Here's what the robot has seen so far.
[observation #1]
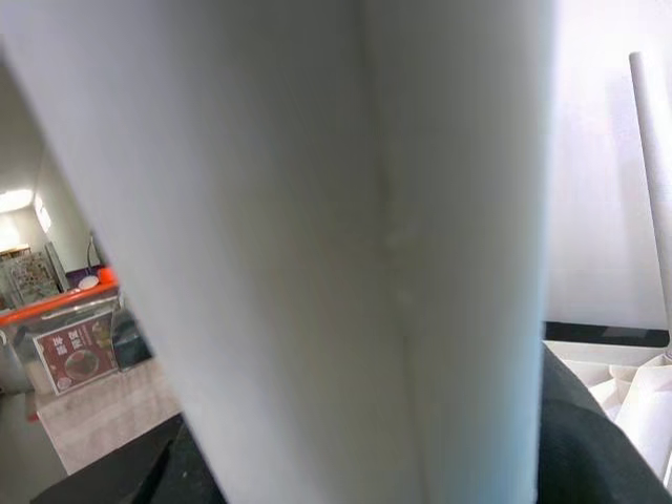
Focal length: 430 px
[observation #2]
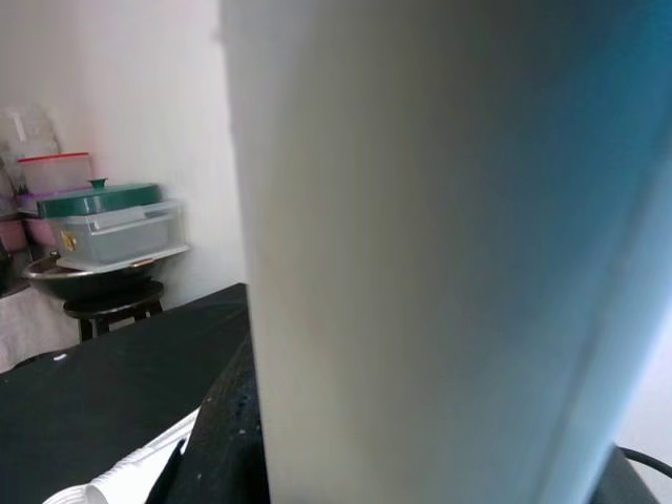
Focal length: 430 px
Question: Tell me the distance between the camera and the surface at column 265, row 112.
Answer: 7.2 centimeters

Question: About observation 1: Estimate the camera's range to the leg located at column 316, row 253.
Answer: 5.4 centimeters

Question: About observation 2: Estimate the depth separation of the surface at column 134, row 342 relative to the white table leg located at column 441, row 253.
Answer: 75.3 centimeters

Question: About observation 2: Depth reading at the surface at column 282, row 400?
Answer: 6.3 centimeters

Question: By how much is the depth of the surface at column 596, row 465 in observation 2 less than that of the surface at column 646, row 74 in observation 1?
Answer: 51.2 centimeters

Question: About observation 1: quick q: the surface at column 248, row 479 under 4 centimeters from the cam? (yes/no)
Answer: No

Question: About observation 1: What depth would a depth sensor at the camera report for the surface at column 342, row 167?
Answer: 5.2 centimeters

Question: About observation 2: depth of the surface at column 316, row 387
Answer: 6.1 centimeters

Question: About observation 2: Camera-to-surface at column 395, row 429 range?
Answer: 5.9 centimeters

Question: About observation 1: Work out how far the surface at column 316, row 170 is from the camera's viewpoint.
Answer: 5.3 centimeters

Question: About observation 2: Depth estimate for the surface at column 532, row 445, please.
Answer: 6.1 centimeters

